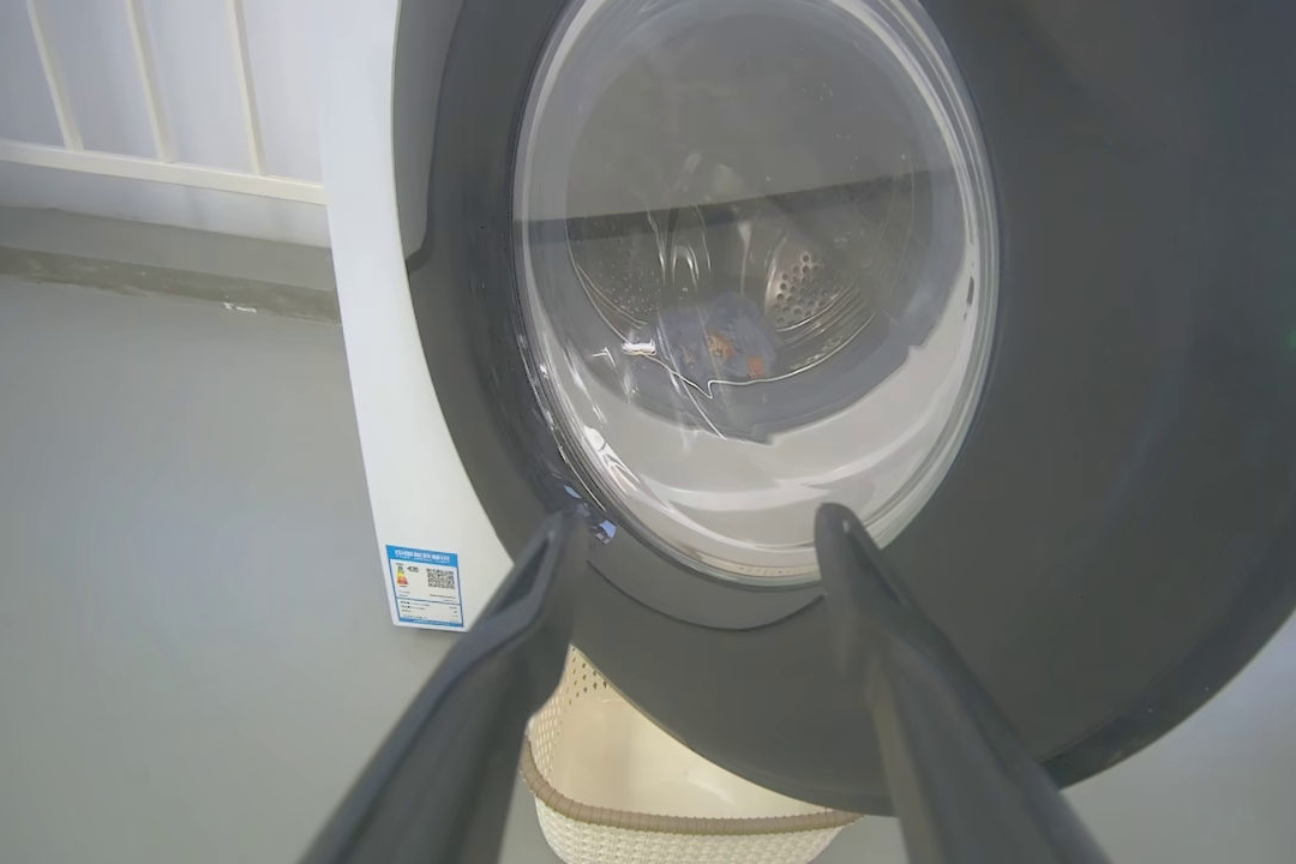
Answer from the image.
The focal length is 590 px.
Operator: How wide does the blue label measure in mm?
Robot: 68mm
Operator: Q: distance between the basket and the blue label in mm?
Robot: 259mm
